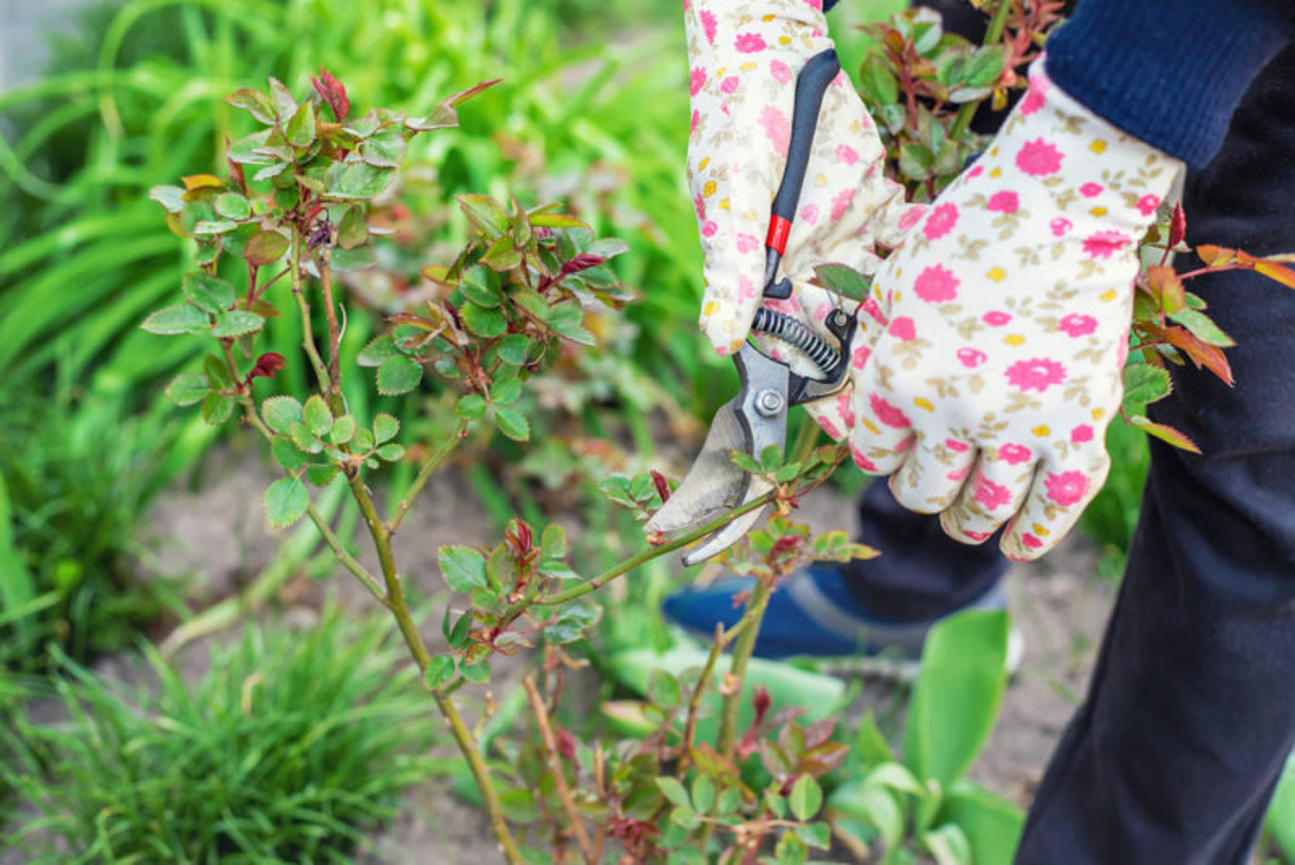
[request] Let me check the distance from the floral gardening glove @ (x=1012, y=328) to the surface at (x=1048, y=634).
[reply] About 0.618 m.
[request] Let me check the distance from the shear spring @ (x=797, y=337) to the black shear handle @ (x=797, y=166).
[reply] About 0.067 m.
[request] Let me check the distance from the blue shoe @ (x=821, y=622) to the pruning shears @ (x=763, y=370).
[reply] About 0.474 m.
